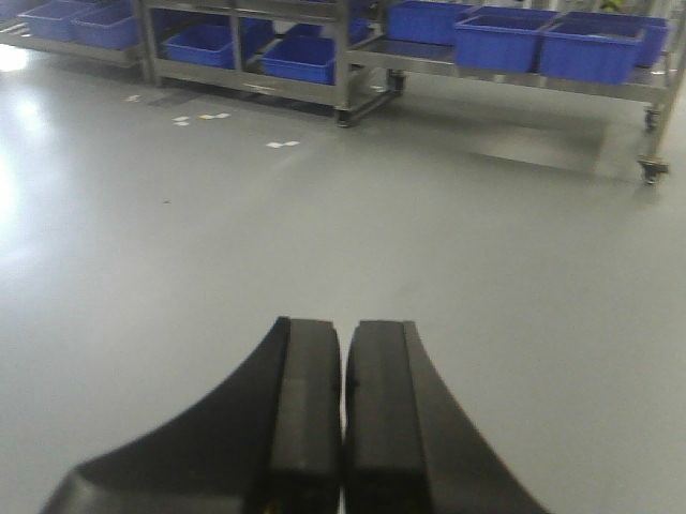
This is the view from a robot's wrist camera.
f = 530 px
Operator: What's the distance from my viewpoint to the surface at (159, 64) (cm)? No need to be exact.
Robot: ~321 centimeters.
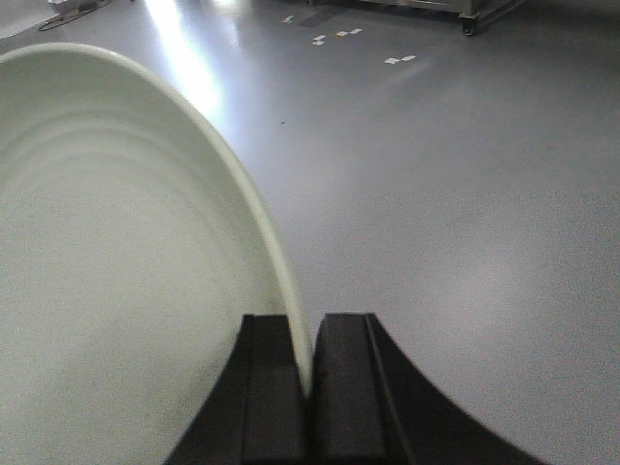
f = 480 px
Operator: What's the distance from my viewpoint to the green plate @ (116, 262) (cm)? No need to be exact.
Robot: ~17 centimeters.
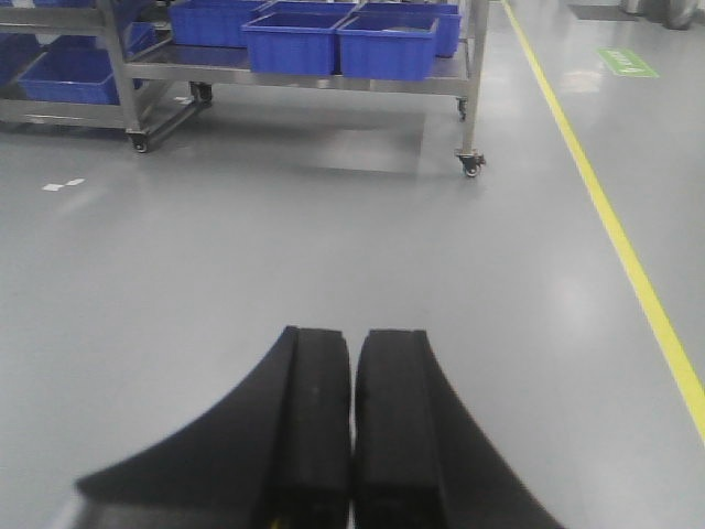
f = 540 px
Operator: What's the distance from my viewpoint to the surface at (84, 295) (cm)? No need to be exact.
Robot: ~160 centimeters.
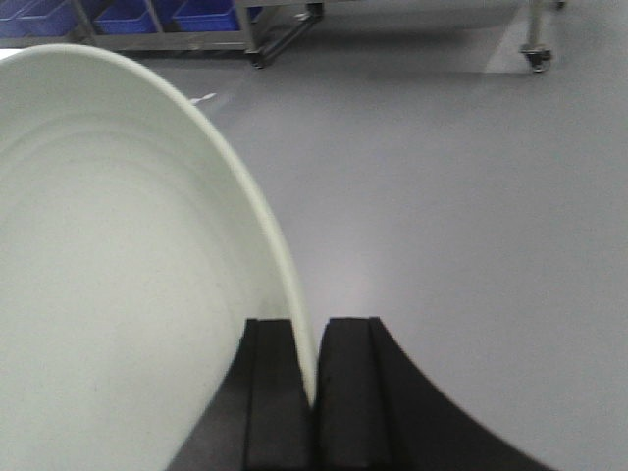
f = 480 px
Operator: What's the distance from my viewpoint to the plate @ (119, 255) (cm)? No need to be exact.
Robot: ~18 centimeters.
